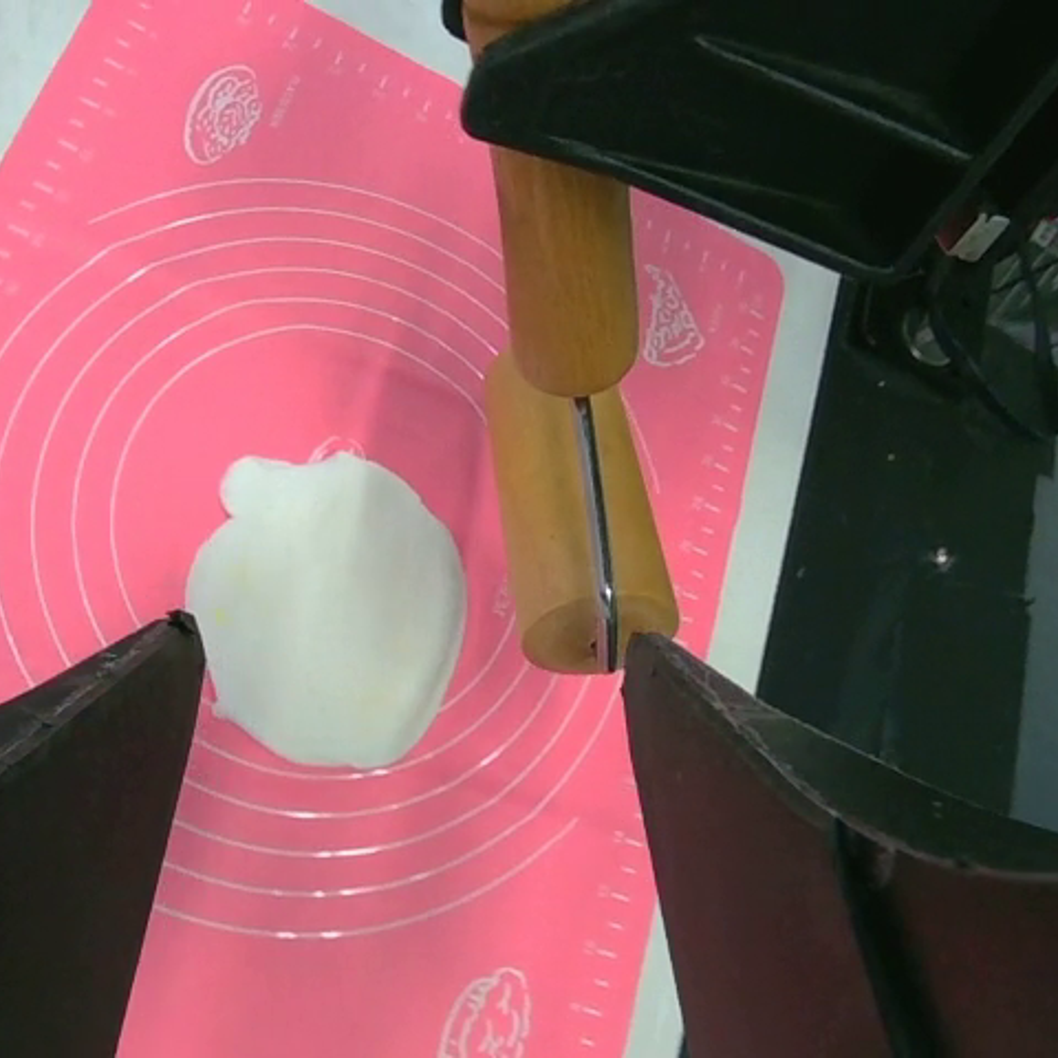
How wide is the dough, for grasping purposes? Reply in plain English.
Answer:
That'd be about 94mm.
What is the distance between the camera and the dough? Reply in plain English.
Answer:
About 320mm from the camera.
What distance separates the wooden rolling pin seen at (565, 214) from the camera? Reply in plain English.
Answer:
I'd say 180mm.
